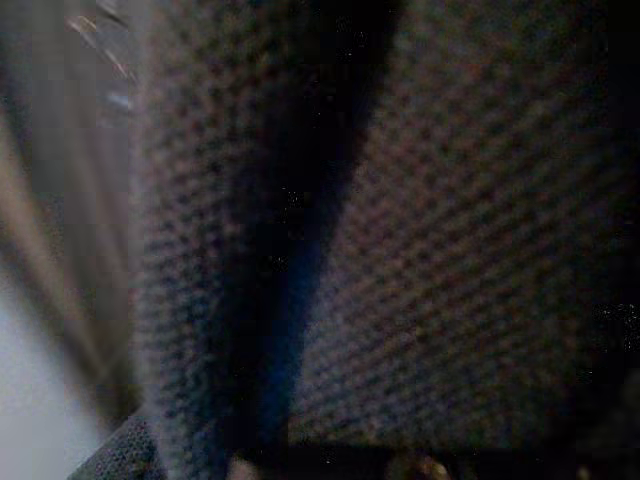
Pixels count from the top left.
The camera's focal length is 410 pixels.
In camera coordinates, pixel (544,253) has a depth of 53 millimetres.
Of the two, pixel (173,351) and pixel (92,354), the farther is pixel (92,354).
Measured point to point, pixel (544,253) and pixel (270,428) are 48 millimetres apart.
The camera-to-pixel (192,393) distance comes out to 62 millimetres.
